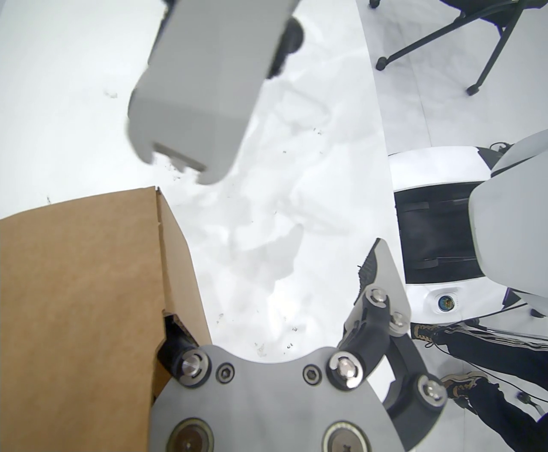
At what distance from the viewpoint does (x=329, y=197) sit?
0.264 m

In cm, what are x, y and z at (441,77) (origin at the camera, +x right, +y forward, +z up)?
(98.7, 106.1, 87.5)

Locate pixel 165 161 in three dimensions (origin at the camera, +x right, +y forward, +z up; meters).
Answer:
(-0.129, 0.257, 0.089)

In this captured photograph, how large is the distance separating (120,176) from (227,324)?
22.7 centimetres

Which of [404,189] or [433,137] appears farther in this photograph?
[433,137]

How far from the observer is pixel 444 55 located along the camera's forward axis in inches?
42.37

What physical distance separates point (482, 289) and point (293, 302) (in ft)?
2.446

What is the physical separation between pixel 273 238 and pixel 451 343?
3.427ft

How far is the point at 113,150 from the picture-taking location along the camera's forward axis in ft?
0.829

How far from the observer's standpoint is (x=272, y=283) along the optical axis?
0.824 feet

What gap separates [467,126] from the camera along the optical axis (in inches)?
41.11

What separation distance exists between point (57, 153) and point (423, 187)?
87.0 centimetres

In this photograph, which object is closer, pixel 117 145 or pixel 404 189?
pixel 117 145

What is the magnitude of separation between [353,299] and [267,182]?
0.601 ft

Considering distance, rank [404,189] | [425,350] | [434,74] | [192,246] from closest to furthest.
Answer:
[192,246]
[404,189]
[425,350]
[434,74]

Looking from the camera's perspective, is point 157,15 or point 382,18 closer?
point 157,15

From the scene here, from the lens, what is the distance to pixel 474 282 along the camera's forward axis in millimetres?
604

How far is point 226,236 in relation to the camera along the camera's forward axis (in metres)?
0.253

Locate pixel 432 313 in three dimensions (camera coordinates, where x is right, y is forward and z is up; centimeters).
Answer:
(51.6, 61.2, -25.6)

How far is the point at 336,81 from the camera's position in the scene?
0.913 ft

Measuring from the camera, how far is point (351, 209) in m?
0.264

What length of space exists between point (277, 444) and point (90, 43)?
0.463m

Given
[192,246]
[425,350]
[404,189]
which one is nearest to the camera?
[192,246]
